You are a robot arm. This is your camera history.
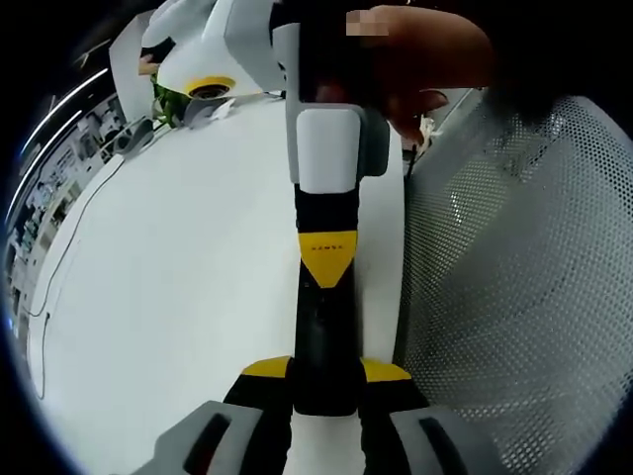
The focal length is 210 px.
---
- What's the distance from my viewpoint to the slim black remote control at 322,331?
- 12.2 centimetres
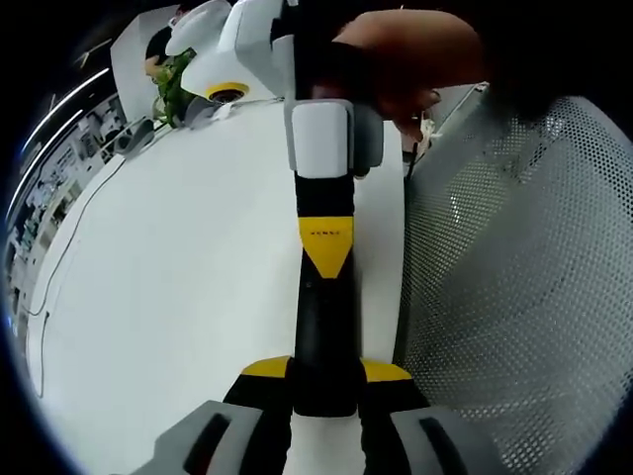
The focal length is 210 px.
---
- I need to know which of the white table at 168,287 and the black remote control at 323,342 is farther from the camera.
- the white table
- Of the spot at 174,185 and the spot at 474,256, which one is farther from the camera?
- the spot at 174,185
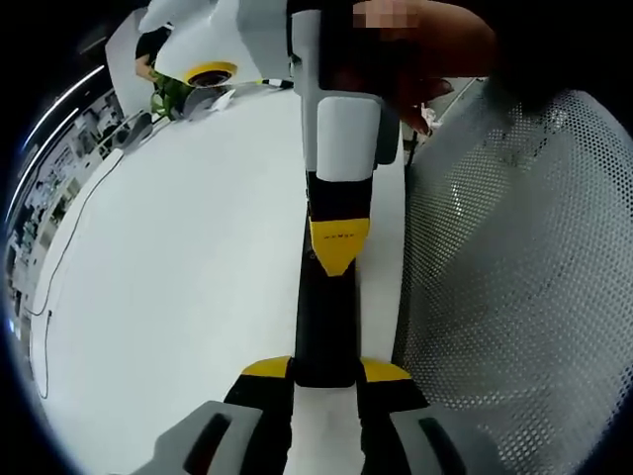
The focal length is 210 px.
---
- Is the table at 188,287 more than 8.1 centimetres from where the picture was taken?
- yes
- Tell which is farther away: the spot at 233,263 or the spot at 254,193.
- the spot at 254,193
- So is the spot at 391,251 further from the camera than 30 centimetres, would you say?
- no
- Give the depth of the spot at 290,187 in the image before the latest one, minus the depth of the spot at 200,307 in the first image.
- 7.2 centimetres
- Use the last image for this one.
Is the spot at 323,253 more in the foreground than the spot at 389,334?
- yes
